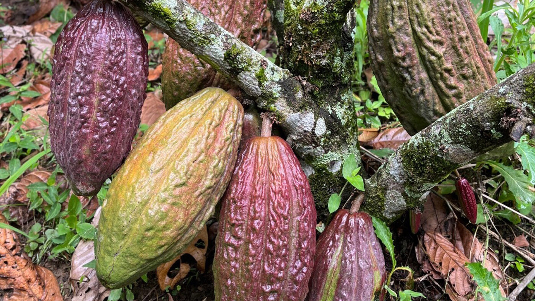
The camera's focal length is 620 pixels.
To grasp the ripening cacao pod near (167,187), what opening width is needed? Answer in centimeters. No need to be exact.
8 centimeters
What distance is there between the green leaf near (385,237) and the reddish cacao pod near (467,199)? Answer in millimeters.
94 millimeters
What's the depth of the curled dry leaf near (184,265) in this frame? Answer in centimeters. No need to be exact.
66 centimeters
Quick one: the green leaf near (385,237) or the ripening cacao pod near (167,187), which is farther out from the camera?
the green leaf
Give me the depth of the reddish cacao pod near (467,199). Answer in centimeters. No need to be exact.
61 centimeters
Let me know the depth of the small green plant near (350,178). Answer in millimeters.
574 millimeters
